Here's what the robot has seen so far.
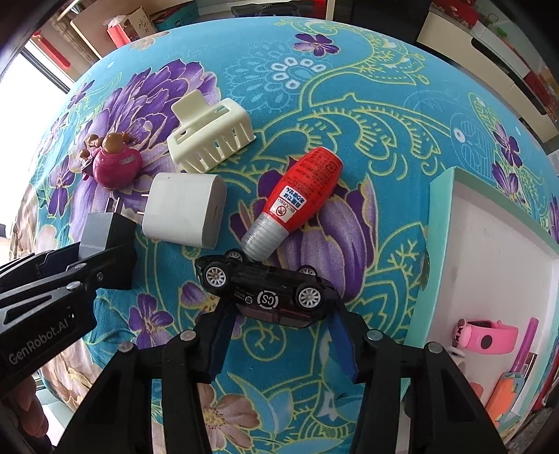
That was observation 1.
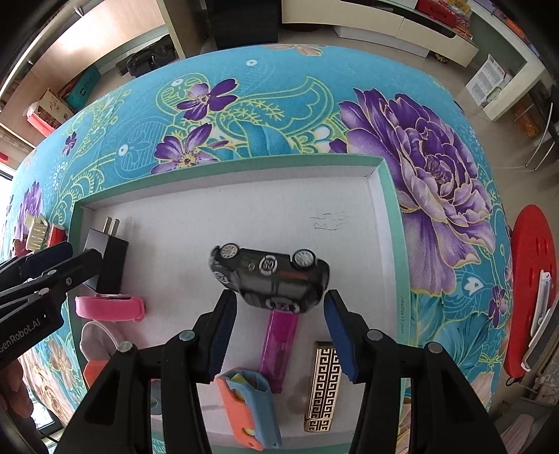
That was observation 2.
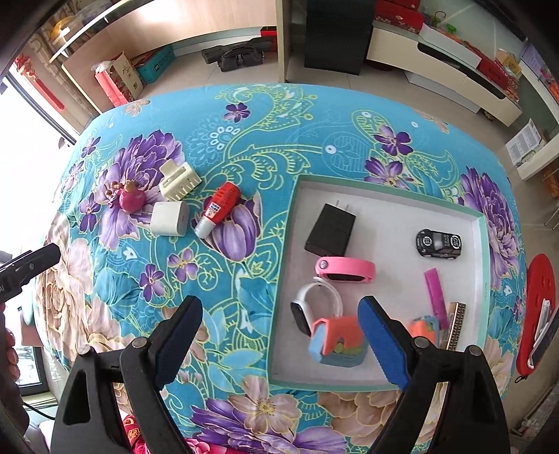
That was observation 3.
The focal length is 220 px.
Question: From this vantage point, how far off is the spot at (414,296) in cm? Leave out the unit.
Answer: 21.4

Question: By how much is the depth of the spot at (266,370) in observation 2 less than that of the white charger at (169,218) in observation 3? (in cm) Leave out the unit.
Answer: 10.2

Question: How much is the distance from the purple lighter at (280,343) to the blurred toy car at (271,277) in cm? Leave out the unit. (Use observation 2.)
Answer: 6.3

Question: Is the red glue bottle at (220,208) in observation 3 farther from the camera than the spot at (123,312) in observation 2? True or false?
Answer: True

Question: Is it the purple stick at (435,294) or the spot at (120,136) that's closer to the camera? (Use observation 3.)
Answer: purple stick at (435,294)

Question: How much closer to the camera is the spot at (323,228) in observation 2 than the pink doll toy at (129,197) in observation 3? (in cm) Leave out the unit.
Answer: 8.1

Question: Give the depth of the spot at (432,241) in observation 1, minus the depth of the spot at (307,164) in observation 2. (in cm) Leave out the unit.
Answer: -3.8

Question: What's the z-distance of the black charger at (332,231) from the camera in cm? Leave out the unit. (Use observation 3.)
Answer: 21.4

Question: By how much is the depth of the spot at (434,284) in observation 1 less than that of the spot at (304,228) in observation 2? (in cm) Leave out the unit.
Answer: 6.5

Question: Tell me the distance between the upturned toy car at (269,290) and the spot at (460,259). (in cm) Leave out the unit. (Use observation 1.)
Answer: 13.7

